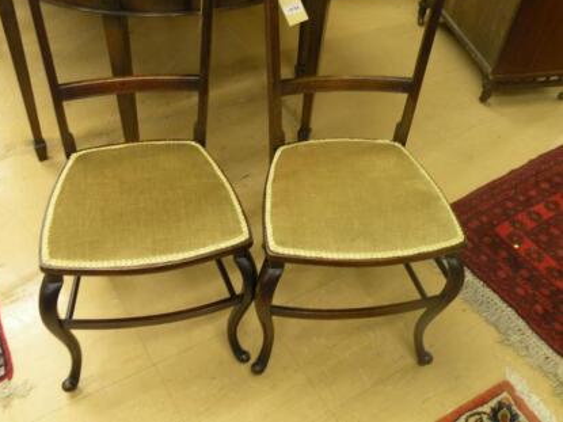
> Distance of the paper auction tag at (292, 6) relative to the table leg at (19, 63)? A rough figure will do. Write numbers in words.
three feet
> For this image, is the paper auction tag less than 10 feet away from the camera? Write 1 for yes and 0 for no.
1
> Please determine whether the chair leg at (265, 310) is closer to the camera than the table leg at (19, 63). Write 1 for yes and 0 for no.
1
> Depth estimate for the beige fabric seat at (141, 209), please. A rough figure will do. Write numbers in words.
six feet
> I want to know how far pixel (276, 244) is from the camera. A rough figure will do. Write numbers in words.
six feet
> What distance is there between the chair leg at (265, 310) and the horizontal back rail at (128, 86)? A rough figure will do. Write numbers in words.
two feet
